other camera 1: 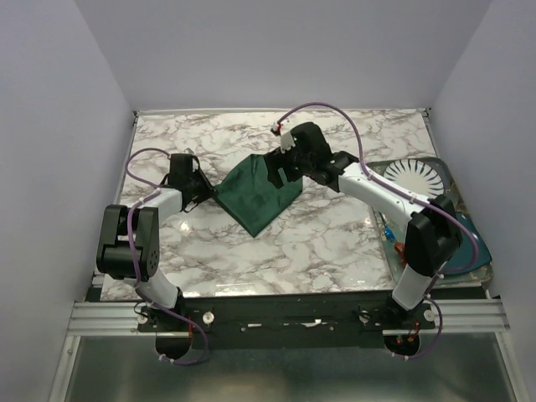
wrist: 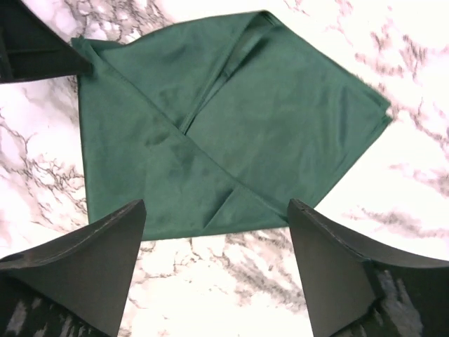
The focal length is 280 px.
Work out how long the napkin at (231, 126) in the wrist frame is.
approximately 33.4 centimeters

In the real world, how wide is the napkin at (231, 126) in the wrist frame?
approximately 22.8 centimeters

